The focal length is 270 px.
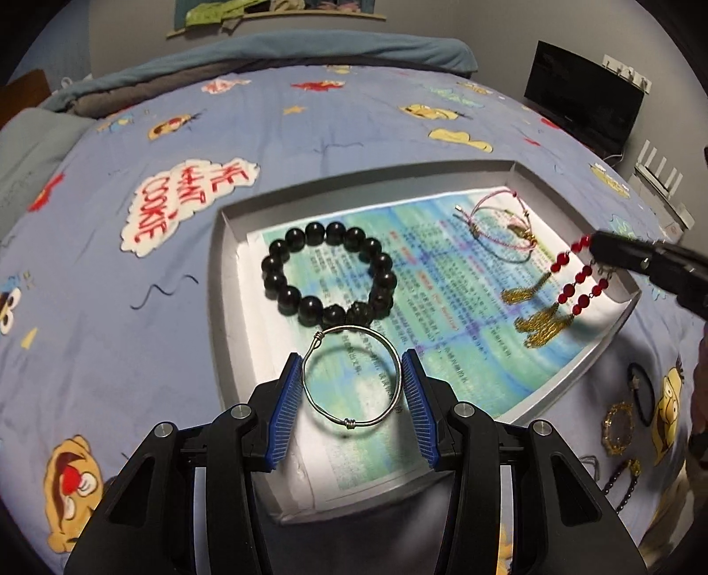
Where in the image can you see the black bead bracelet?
(328, 274)

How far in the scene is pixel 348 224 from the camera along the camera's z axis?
0.202 m

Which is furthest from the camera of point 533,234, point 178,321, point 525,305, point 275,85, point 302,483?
point 275,85

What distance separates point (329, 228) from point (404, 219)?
0.063 meters

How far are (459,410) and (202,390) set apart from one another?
0.415ft

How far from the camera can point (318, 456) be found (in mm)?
111

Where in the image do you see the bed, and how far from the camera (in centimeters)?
(310, 124), 33.3 centimeters

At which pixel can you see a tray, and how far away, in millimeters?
(230, 221), 177 millimeters

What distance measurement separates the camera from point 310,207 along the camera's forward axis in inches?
7.73

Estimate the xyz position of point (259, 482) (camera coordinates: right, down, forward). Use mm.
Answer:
(-34, 69, 78)

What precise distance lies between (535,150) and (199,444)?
1.882 feet

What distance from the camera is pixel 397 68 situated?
762 mm

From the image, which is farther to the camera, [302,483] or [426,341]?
[426,341]

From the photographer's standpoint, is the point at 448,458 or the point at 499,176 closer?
the point at 448,458

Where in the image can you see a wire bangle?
(353, 376)

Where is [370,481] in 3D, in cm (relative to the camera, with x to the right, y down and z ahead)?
(0.7, 8.6, 10.3)

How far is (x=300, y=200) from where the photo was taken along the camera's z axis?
0.624 feet

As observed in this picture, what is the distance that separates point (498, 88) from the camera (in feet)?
4.256

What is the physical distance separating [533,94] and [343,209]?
5.762 feet

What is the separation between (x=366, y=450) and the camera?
113 mm

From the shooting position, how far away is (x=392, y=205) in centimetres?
21.8
